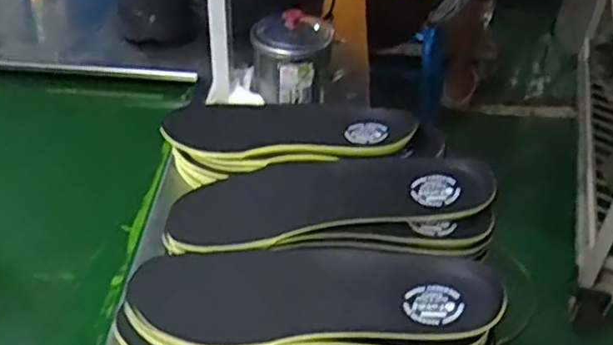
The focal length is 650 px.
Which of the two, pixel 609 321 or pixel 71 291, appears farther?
pixel 609 321

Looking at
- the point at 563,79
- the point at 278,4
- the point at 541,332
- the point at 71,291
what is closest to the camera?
the point at 71,291

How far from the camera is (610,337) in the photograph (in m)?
1.387

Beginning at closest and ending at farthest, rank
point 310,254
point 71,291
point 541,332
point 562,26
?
point 310,254, point 71,291, point 541,332, point 562,26

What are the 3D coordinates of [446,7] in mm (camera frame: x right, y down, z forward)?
(312, -367, 1438)

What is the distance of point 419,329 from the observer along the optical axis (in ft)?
1.495

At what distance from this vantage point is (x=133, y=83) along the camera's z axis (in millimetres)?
877

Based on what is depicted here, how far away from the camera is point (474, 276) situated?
1.551 ft

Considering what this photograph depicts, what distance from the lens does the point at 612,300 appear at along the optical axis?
1.305 metres

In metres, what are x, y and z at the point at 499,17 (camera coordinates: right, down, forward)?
(0.654, -0.524, 2.199)

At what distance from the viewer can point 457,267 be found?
481 millimetres

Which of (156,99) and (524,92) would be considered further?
(524,92)

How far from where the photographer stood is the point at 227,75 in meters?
0.802

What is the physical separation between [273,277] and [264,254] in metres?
0.022

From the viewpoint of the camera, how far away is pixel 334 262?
524 millimetres

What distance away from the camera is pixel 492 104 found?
208.6 centimetres

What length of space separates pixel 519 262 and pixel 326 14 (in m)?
0.764

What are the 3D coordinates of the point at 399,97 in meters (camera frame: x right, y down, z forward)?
(0.238, -0.193, 1.657)

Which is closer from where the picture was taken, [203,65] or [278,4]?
[203,65]

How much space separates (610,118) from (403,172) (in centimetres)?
123.0

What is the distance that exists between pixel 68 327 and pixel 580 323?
1.146m

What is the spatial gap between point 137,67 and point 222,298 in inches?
17.01

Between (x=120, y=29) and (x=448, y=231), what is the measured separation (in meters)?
0.602
